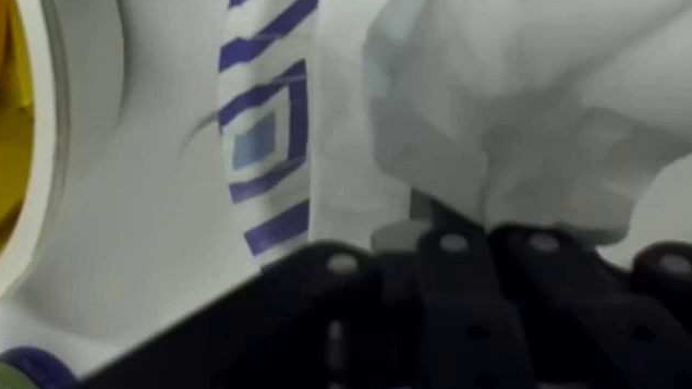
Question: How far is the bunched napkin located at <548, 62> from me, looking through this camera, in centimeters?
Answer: 13.8

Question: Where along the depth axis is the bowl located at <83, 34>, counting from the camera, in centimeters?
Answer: 19.7

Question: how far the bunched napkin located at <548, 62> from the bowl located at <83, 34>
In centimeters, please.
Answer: 11.9

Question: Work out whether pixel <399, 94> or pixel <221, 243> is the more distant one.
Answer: pixel <221, 243>

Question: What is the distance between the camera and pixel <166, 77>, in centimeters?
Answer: 23.1

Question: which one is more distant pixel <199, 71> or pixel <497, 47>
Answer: pixel <199, 71>

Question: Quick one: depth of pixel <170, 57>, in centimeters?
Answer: 22.8

